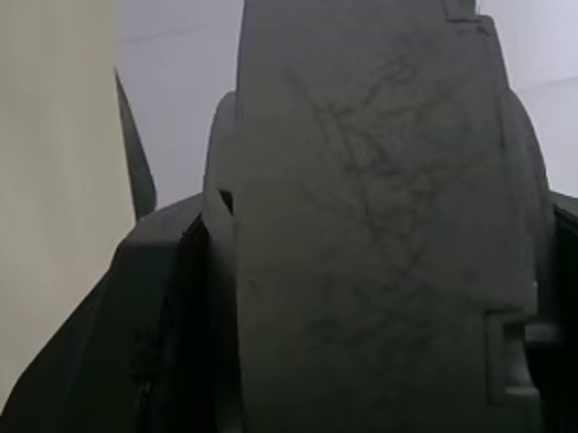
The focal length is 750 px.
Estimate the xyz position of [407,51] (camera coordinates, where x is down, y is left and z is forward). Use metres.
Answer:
(-0.018, -0.013, 0.080)

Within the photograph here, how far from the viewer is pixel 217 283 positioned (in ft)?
0.28

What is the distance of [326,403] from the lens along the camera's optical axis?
0.227ft

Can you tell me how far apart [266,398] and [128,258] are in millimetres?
21

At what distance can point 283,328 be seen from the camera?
0.07m

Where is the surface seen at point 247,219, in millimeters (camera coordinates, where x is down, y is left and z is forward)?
(0, 4, 72)

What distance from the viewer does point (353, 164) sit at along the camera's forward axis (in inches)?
2.93

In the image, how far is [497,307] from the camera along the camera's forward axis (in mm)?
70

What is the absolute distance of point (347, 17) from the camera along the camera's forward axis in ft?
0.27

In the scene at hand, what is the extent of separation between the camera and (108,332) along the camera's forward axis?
2.72 inches

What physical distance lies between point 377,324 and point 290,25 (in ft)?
0.12

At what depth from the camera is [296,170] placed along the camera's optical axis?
7.4cm

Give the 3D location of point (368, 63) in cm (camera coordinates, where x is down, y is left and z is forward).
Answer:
(-1.7, -0.9, 8.0)

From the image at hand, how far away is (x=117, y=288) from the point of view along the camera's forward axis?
0.243 feet
